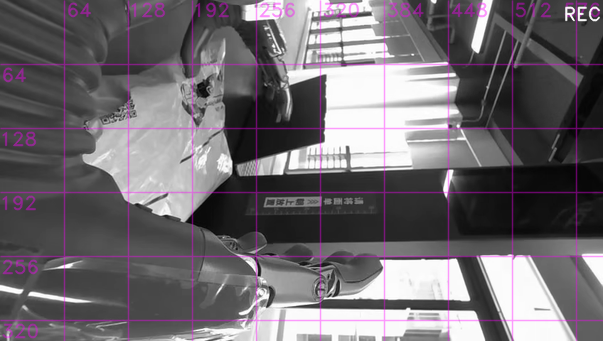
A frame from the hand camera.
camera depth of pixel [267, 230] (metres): 0.459
